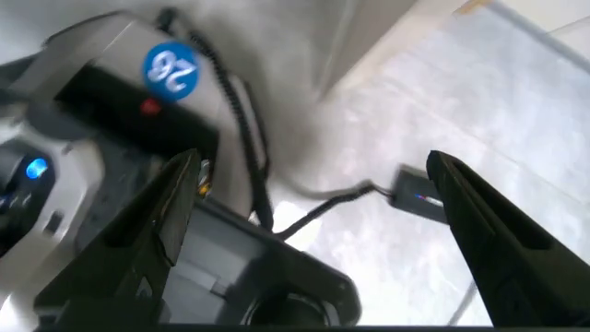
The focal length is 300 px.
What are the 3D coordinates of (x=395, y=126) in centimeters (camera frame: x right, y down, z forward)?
(26.8, -10.2, 78.9)

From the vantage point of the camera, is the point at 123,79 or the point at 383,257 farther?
the point at 383,257

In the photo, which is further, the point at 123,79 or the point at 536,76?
the point at 536,76

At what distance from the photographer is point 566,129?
2.627ft

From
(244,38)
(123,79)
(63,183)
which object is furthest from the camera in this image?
(244,38)

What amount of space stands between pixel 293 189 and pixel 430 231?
0.390 meters

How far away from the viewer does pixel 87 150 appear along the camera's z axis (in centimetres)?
36.5

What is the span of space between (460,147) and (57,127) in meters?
0.845

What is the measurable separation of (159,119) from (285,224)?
1.425 feet

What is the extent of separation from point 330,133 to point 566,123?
63.1cm

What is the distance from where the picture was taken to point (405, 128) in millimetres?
790

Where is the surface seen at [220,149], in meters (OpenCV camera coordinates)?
(-0.131, -0.029, 0.547)

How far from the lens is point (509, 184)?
0.811 metres

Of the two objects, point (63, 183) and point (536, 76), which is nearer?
point (63, 183)

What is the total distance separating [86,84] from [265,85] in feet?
1.271

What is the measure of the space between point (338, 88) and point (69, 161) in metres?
0.572

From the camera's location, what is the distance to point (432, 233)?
2.685 feet

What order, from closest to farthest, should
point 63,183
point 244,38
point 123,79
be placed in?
point 63,183 < point 123,79 < point 244,38

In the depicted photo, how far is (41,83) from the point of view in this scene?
0.525 meters

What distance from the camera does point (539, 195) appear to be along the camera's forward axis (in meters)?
0.817

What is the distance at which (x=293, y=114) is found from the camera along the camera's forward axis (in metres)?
0.783

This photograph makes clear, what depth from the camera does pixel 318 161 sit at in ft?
2.625

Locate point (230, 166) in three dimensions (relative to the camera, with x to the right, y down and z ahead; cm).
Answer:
(-11.5, 0.1, 55.8)
